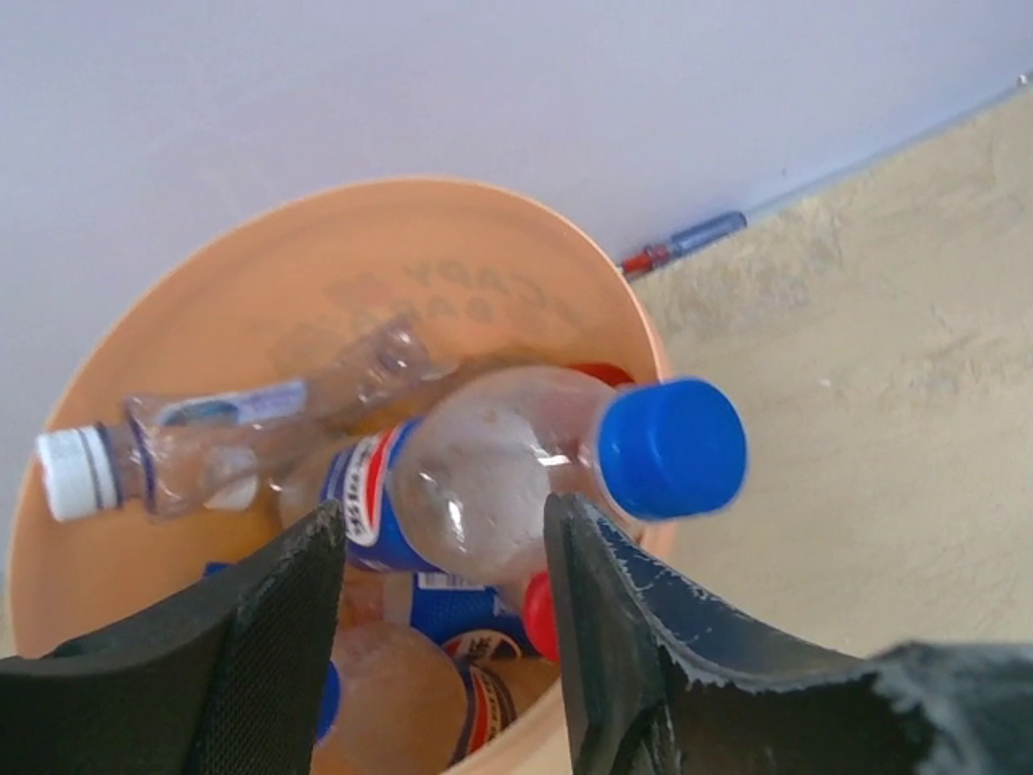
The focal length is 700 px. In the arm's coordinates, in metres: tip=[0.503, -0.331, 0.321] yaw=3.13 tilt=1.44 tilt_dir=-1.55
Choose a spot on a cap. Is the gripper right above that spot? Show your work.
Cap: pixel (670, 435)
Where the gripper would land: (507, 578)
Offset right in the picture ≈ 0.046 m
Offset up in the picture ≈ 0.009 m
Picture right, in the arm's axes = (cos(yaw), sin(yaw)) = (cos(3.13), sin(3.13)) = (-1.000, 0.012)
Picture up, in the arm's axes = (-sin(yaw), cos(yaw)) = (-0.012, -1.000)
Move = offset right × picture right + offset up × picture up = 0.046 × (-1.000, 0.012) + 0.009 × (-0.012, -1.000) = (-0.046, -0.008) m
Target = tip + move = (0.503, -0.331) + (-0.046, -0.008) = (0.457, -0.339) m
Length of the move = √((-0.046)² + (-0.008)²) = 0.047 m
Lined up (within 0.02 m)? 0.047 ≥ 0.02, so no
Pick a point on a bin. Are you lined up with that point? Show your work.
Bin: pixel (446, 249)
Where the gripper would land: (507, 578)
Offset right in the picture ≈ -0.035 m
Offset up in the picture ≈ 0.168 m
Picture right, in the arm's axes = (cos(yaw), sin(yaw)) = (cos(3.13), sin(3.13)) = (-1.000, 0.012)
Picture up, in the arm's axes = (-sin(yaw), cos(yaw)) = (-0.012, -1.000)
Move = offset right × picture right + offset up × picture up = -0.035 × (-1.000, 0.012) + 0.168 × (-0.012, -1.000) = (0.033, -0.168) m
Target = tip + move = (0.503, -0.331) + (0.033, -0.168) = (0.536, -0.499) m
Length of the move = √(0.033² + (-0.168)²) = 0.171 m
Lined up (within 0.02 m)? 0.171 ≥ 0.02, so no
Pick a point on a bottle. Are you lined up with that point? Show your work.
Bottle: pixel (181, 459)
Where the gripper would land: (507, 578)
Offset right in the picture ≈ -0.131 m
Offset up in the picture ≈ 0.064 m
Picture right, in the arm's axes = (cos(yaw), sin(yaw)) = (cos(3.13), sin(3.13)) = (-1.000, 0.012)
Picture up, in the arm's axes = (-sin(yaw), cos(yaw)) = (-0.012, -1.000)
Move = offset right × picture right + offset up × picture up = -0.131 × (-1.000, 0.012) + 0.064 × (-0.012, -1.000) = (0.130, -0.066) m
Target = tip + move = (0.503, -0.331) + (0.130, -0.066) = (0.633, -0.397) m
Length of the move = √(0.130² + (-0.066)²) = 0.146 m
Lined up (within 0.02 m)? 0.146 ≥ 0.02, so no
